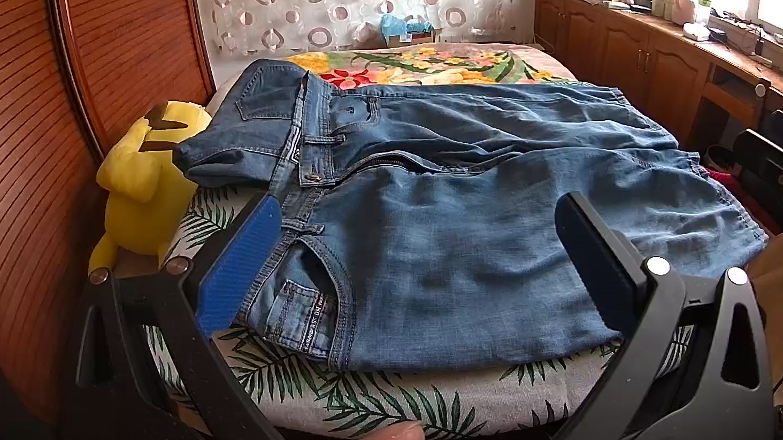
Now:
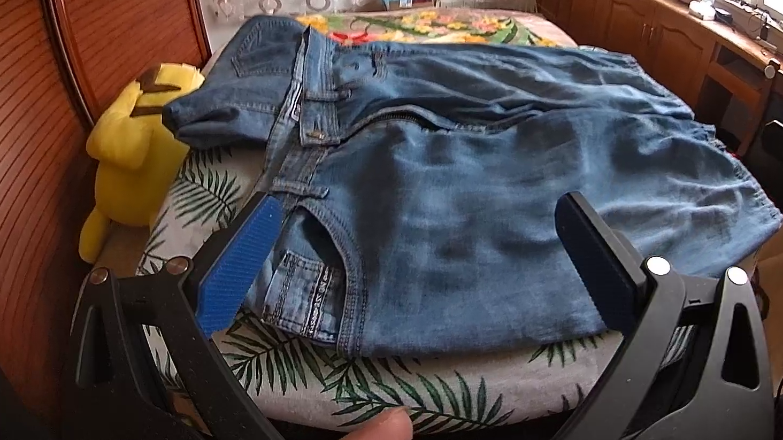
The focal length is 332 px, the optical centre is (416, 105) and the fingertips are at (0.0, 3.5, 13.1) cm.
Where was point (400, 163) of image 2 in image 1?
[387, 203]
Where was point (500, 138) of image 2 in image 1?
[481, 178]
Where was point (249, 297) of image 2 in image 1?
[253, 316]
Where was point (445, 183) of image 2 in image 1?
[427, 221]
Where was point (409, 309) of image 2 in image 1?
[392, 331]
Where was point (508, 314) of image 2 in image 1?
[480, 337]
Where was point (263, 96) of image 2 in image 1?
[266, 140]
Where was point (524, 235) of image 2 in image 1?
[499, 267]
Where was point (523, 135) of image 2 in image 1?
[503, 175]
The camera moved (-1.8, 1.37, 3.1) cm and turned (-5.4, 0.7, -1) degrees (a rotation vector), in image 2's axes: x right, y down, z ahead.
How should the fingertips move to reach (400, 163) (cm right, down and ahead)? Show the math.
Same point in image 1: (387, 203)
Lens distortion: small
Corrected for the turn = (387, 203) rotated by (5.4, -0.7, 1) degrees = (382, 169)
Shift in x = 382 - 400 = -18 px
Pixels from centre = 382 - 416 = -34 px
Depth = (focal length * move right - pixels from centre * move ahead) / shift = (332 * (-1.8) - (-34) * 3.1) / (-18) = (-597.6 - (-105.4)) / (-18) = -492.2 / (-18) = 27.3 cm
Right of the camera = (x - centre x) * depth / focal length = (400 - 416) * 27.3 / 332 = -1.3 cm
Down from the camera = (y - centre y) * depth / focal length = (163 - 105) * 27.3 / 332 = 4.8 cm
Offset = (right, down, depth) - fingertips = (-1.3, 4.8, 27.3) - (0.0, 3.5, 13.1) = (-1.3, 1.3, 14.2) cm
Between the fingers? no
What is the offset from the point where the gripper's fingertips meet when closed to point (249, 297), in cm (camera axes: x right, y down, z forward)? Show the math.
Same point in image 1: (253, 316)
Lens distortion: too large to triangulate
Estimated depth: about 17.1 cm
Right of the camera: about -11.0 cm
Down from the camera: about 12.6 cm
Offset = (right, down, depth) - fingertips = (-11.0, 12.6, 17.1) - (0.0, 3.5, 13.1) = (-11.0, 9.1, 4.0) cm
Between the fingers? no
